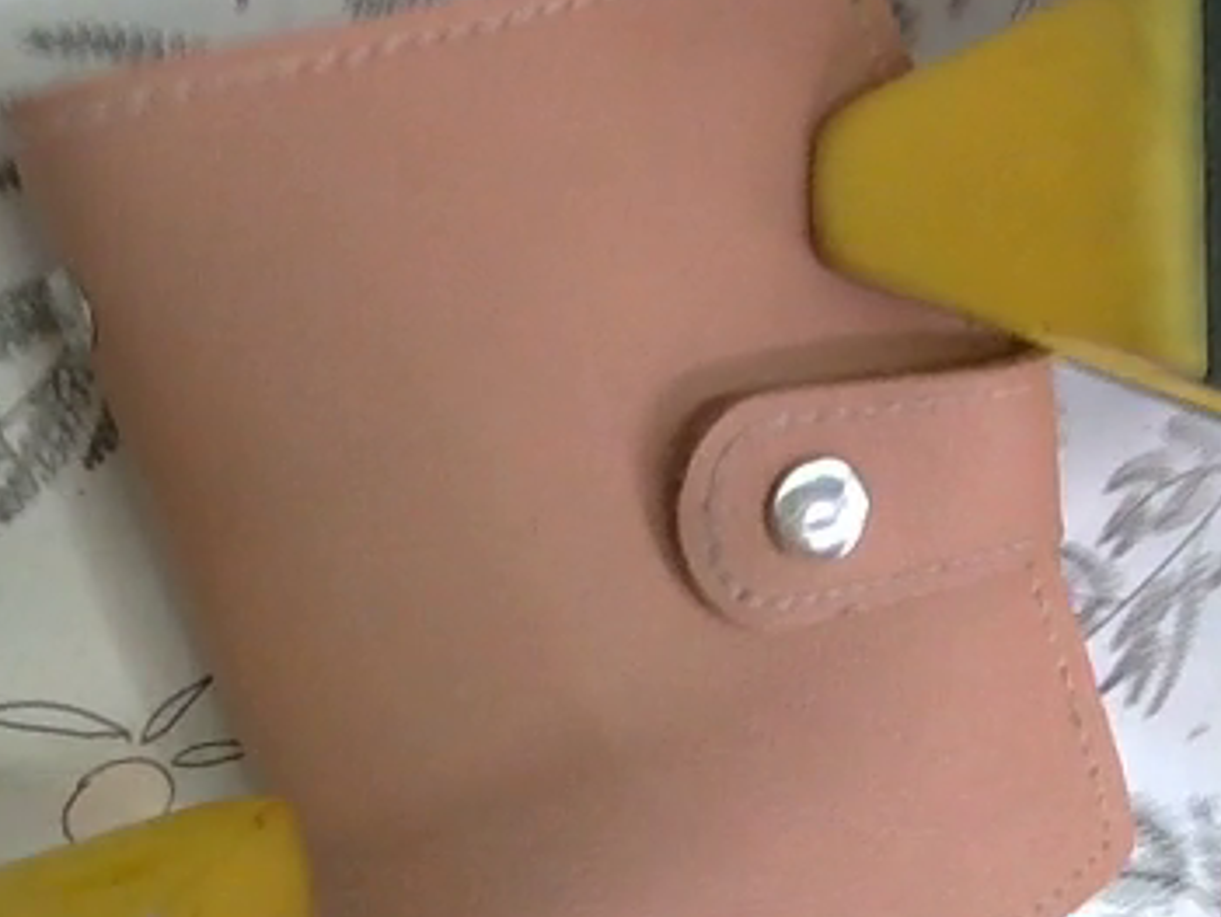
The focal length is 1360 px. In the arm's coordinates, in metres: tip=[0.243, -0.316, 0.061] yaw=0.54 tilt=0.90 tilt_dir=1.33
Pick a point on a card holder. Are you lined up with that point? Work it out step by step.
Card holder: pixel (612, 545)
Spot straight below the gripper: (542, 800)
Offset right in the image ~ 0.006 m
Offset up in the image ~ 0.021 m
Image right, in the arm's axes = (cos(yaw), sin(yaw)) = (cos(0.54), sin(0.54)) = (0.858, 0.514)
Image up, in the arm's axes = (-sin(yaw), cos(yaw)) = (-0.514, 0.858)
Move = offset right * image right + offset up * image up = 0.006 * (0.858, 0.514) + 0.021 * (-0.514, 0.858) = (-0.006, 0.021) m
Goal = tip + move = (0.243, -0.316) + (-0.006, 0.021) = (0.237, -0.295) m
Distance to move = sqrt((-0.006)**2 + 0.021**2) = 0.022 m
Lined up (within 0.02 m)? 0.022 >= 0.02, so no
